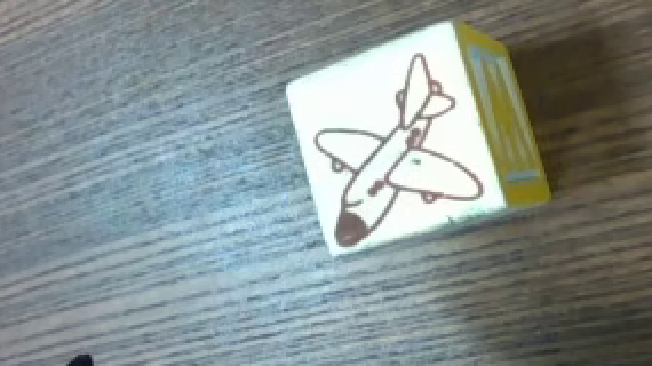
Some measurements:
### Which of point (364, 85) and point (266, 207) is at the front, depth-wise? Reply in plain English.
In the comparison between point (364, 85) and point (266, 207), the closer to the camera is point (364, 85).

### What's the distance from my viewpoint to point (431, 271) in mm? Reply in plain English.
The scene depth at point (431, 271) is 144 millimetres.

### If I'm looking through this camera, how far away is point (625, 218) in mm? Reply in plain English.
Looking through the camera, point (625, 218) is about 124 millimetres away.

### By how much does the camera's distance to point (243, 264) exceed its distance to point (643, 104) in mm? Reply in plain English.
The distance from the camera to point (243, 264) minus the distance to point (643, 104) comes out to 43 millimetres.

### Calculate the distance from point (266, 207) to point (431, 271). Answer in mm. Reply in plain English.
Measured point to point, point (266, 207) and point (431, 271) are 39 millimetres apart.

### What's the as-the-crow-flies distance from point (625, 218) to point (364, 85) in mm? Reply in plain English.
From point (625, 218) to point (364, 85) it is 52 millimetres.

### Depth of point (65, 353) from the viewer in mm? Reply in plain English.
Point (65, 353) has a depth from the camera of 192 millimetres.

